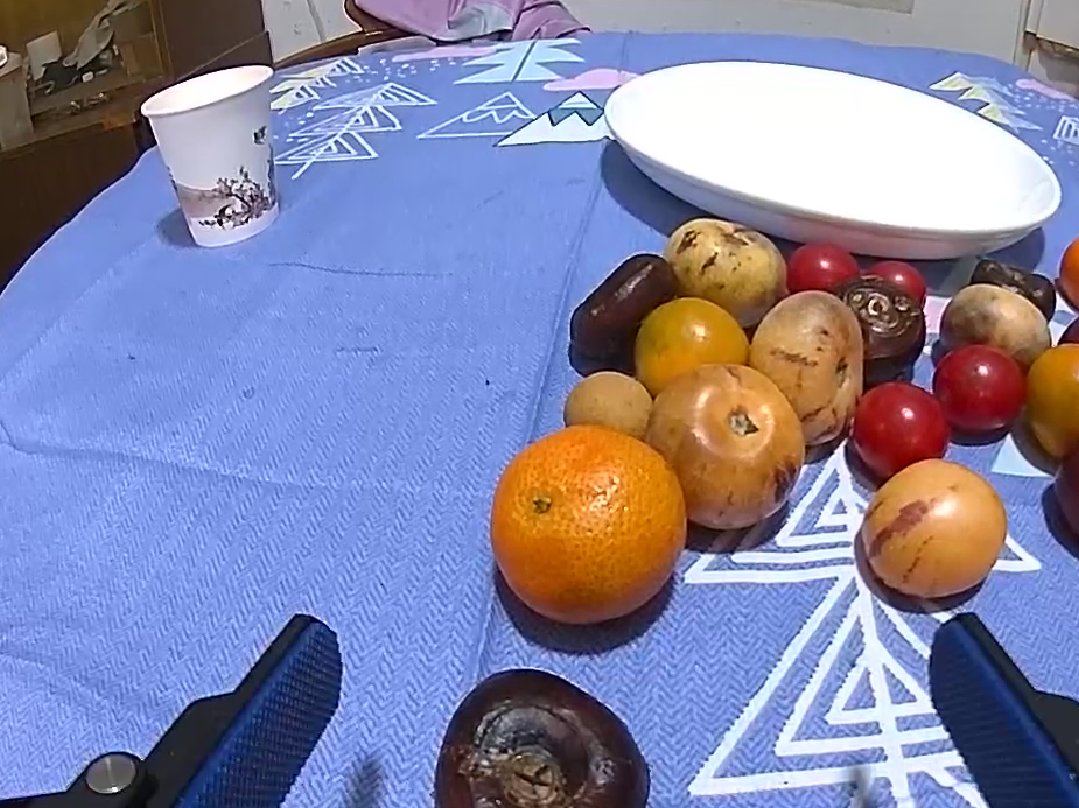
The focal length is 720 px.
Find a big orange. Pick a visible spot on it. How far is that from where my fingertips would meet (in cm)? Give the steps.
Where the fingertips would meet: at (631, 609), depth: about 13.1 cm
Big orange: at (587, 525), depth: about 15.2 cm
Forward = object depth - fingertip depth = 15.2 - 13.1 = 2.1 cm
Right of the fingertips: about -0.9 cm
Down from the fingertips: about -1.3 cm
Straight-line distance = sqrt(forward^2 + right^2 + down^2) = sqrt(2.1^2 + (-0.9)^2 + (-1.3)^2) = 2.6 cm
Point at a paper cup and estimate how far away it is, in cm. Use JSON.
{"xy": [214, 157], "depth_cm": 29.4}
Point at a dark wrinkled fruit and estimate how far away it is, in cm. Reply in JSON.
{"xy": [540, 781], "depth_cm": 12.6}
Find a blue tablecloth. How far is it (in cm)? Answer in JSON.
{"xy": [237, 414], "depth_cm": 22.8}
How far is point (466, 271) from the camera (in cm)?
29.9
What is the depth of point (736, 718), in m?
0.154
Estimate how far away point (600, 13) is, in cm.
130.2
